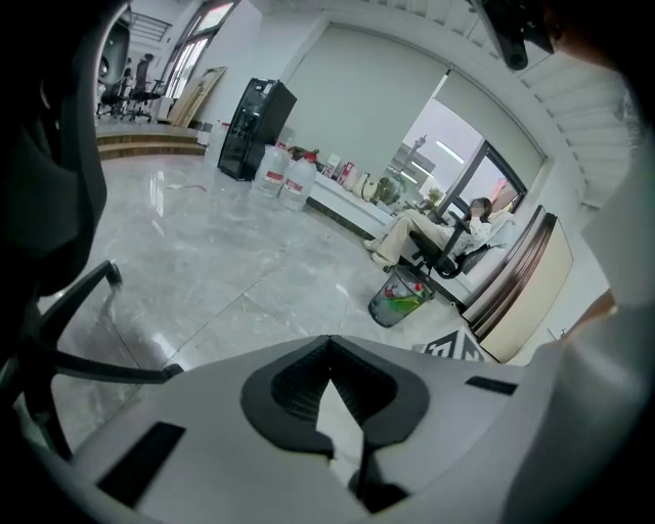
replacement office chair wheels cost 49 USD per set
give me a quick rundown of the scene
Fisheye view of a bright indoor workspace with a shiny tiled floor and big windows with roller blinds. Someone is sitting in an office chair by the window, near a ledge with assorted items on it. There are large clear bottles and a tall cabinet further back, and the gripper is in the foreground.
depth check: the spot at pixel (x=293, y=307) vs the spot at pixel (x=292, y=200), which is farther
the spot at pixel (x=292, y=200)
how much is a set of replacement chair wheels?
A set costs 49 USD.
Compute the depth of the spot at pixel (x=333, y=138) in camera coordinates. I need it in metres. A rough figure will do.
1.6 m
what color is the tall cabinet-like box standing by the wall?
It's black.
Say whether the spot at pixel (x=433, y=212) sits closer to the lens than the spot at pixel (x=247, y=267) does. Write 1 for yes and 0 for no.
0
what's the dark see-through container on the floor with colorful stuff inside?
a trash bin
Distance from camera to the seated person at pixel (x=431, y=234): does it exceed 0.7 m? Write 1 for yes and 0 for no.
1
